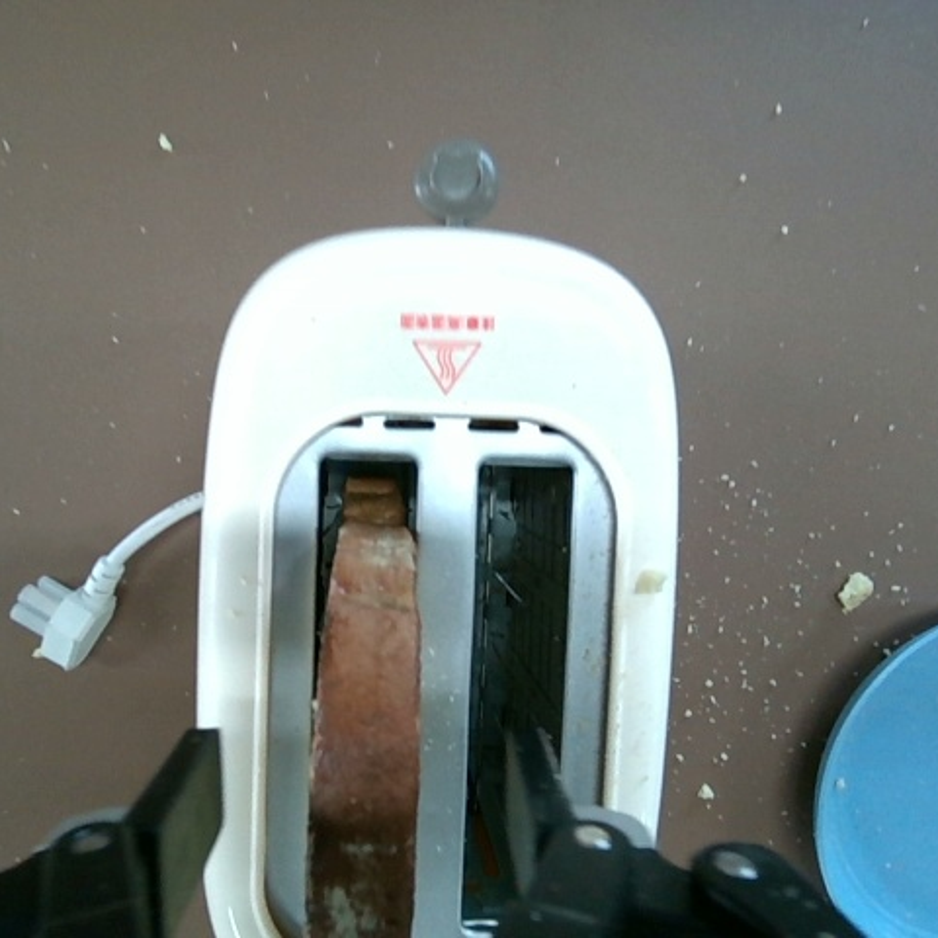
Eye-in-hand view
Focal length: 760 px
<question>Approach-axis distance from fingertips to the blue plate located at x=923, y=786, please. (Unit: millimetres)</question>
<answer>199</answer>
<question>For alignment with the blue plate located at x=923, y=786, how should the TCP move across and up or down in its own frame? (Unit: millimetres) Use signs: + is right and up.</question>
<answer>(264, -109)</answer>
